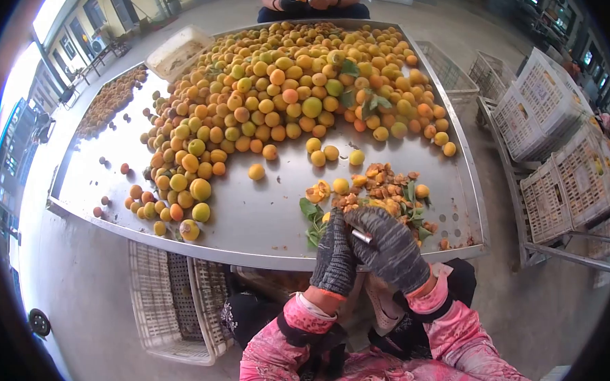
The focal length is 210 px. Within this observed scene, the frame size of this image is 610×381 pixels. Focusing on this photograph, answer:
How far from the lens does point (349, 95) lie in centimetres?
48.1

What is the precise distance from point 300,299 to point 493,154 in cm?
114.3

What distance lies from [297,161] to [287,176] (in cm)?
5.7

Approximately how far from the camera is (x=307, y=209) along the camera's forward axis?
0.441 meters

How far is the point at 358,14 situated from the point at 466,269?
1120 mm

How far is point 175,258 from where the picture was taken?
798 millimetres

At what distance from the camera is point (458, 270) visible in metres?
0.296

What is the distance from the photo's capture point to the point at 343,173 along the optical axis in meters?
0.512

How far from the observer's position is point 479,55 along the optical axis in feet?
2.701

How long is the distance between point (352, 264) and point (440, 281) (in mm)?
135

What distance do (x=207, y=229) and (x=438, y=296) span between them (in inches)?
19.50

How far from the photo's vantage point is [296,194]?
18.75 inches

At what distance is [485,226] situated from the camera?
33.7 centimetres

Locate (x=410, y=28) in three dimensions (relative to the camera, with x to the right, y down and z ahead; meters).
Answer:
(1.058, -1.619, 1.435)

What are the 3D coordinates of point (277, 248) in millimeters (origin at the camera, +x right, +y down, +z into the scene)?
(-59, 124, 429)

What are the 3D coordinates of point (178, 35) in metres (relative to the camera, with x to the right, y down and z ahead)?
(-0.646, -0.751, 0.682)

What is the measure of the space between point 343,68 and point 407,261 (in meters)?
0.469

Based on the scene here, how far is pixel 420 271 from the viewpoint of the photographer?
22.7 cm
